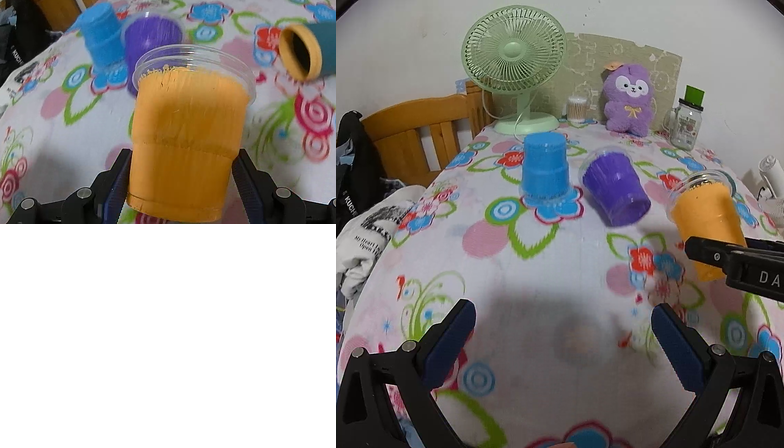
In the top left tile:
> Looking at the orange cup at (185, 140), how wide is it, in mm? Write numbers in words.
Fifty-six millimetres.
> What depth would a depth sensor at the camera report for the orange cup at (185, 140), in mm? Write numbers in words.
Eighty-six millimetres.
